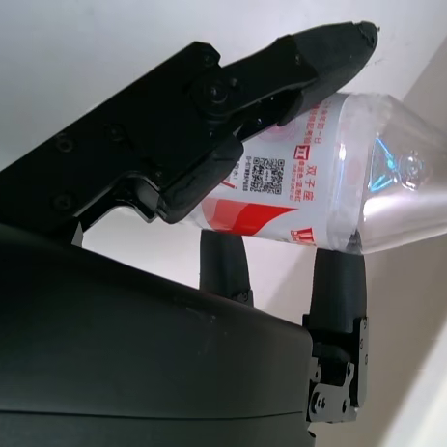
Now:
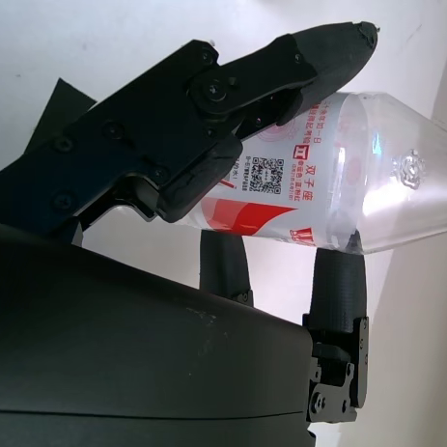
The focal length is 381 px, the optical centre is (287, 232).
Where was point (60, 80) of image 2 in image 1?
out of view
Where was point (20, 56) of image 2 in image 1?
out of view
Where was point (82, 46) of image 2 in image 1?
out of view
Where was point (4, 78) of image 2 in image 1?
out of view
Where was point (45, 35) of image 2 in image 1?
out of view
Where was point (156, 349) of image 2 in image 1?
on the gripper
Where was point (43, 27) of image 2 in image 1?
out of view
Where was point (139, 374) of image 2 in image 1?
on the gripper
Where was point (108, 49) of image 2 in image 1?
out of view
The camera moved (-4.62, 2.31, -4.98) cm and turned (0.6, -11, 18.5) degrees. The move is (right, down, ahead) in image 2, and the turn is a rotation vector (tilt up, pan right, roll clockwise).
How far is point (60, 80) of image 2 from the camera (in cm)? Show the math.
Match in image 1: out of view, so can't triangulate
Depth by eye ≈ 16.5 cm
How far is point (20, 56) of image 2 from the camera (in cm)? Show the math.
Match in image 1: out of view, so can't triangulate
Depth by eye ≈ 15.3 cm
